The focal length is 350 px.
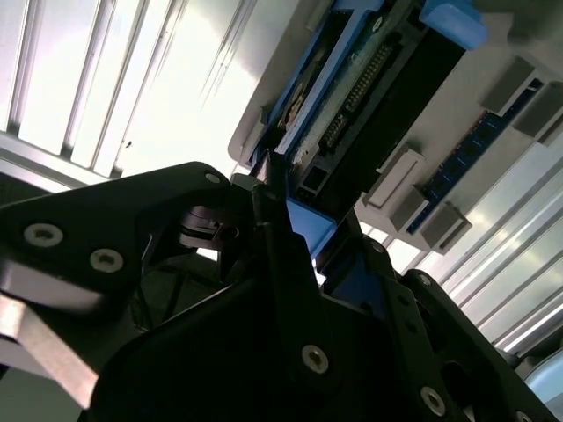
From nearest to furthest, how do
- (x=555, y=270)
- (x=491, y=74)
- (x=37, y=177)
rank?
1. (x=491, y=74)
2. (x=37, y=177)
3. (x=555, y=270)

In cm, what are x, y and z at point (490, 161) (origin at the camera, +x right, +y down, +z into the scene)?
(17.0, -3.9, 27.9)

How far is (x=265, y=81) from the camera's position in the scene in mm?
248

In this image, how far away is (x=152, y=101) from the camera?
0.846 feet

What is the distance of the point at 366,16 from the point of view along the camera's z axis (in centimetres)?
12.7

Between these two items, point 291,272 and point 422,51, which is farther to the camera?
point 422,51

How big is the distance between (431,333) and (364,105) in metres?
0.073

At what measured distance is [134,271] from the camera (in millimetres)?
66

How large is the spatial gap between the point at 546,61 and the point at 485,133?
149mm

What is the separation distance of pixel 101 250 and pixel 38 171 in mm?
272

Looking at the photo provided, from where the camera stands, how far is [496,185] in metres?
0.297

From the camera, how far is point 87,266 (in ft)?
0.206

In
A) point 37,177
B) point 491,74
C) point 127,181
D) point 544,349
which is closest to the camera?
point 127,181

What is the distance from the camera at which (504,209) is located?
0.311m

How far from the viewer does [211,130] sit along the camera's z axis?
10.62 inches

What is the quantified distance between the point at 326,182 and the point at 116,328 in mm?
80

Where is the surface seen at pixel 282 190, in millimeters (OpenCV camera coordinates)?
(1, -7, 121)

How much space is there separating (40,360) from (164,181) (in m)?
0.050

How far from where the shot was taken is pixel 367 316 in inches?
3.54

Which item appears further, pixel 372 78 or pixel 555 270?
pixel 555 270

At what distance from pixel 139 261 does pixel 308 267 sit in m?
0.039

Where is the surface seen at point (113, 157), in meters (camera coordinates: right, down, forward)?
(-0.134, -0.042, 0.280)
